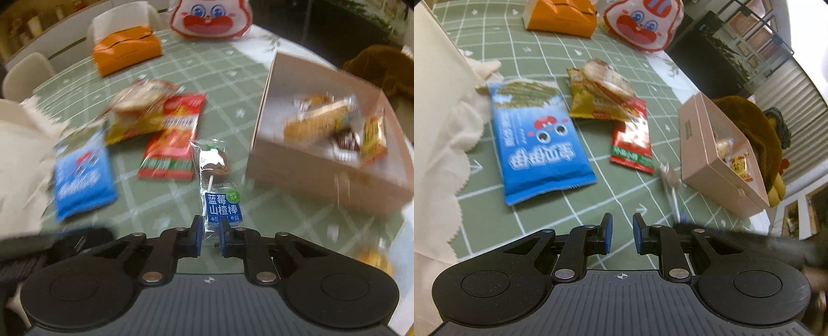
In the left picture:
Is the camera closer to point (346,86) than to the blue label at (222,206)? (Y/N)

N.

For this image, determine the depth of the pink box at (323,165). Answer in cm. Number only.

14.1

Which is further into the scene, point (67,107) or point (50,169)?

point (67,107)

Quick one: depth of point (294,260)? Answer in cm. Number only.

6.3

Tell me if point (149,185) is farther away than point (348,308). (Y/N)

Y.

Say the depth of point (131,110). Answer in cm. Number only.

20.9

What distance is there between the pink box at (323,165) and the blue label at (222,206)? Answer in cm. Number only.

9.1

